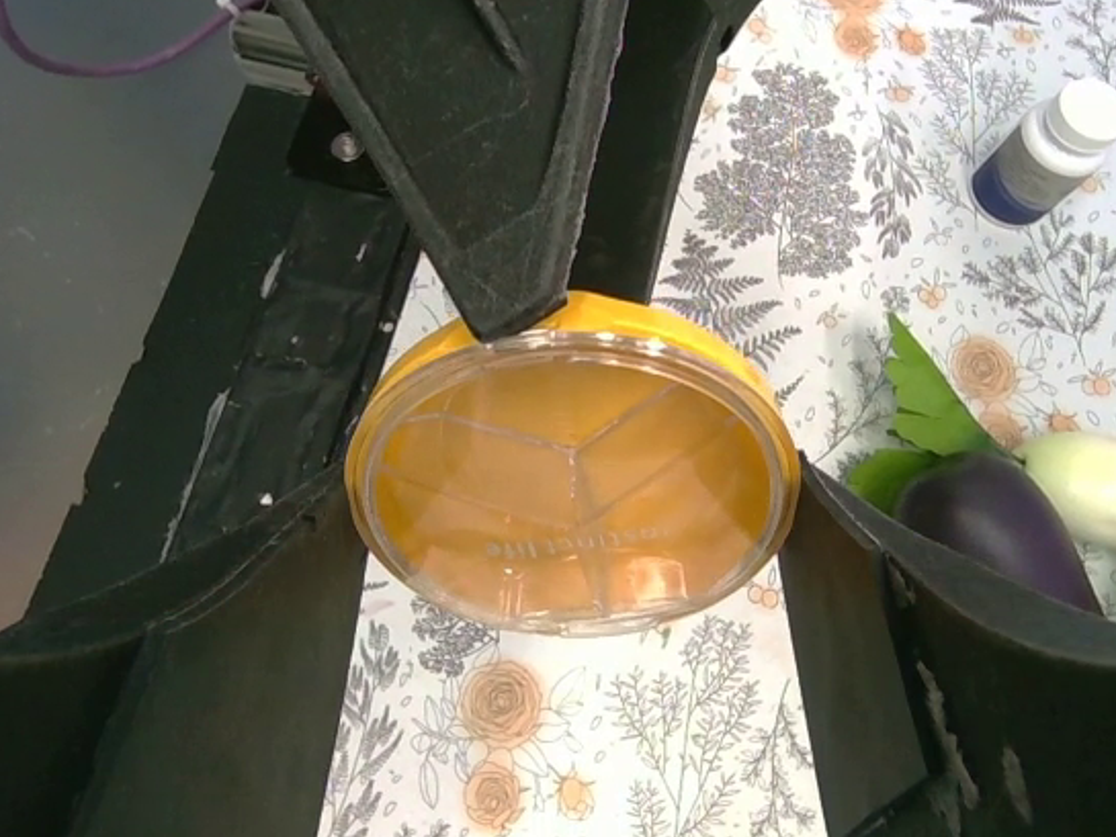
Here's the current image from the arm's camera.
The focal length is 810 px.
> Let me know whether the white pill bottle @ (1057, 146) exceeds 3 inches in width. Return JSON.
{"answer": false}
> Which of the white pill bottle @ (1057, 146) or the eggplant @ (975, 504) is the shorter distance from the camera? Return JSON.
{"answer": "eggplant"}
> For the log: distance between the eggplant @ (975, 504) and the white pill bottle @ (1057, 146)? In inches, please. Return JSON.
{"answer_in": 8.3}
